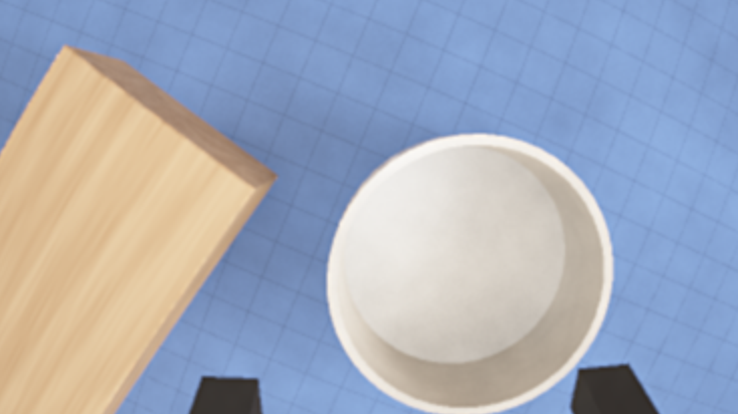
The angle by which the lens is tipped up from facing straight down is 7°.
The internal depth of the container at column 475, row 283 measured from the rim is 4 centimetres.
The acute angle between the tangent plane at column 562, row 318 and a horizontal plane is 88°.
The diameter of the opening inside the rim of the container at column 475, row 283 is 10 centimetres.
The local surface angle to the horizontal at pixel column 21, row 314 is 0°.
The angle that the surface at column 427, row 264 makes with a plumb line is 90°.
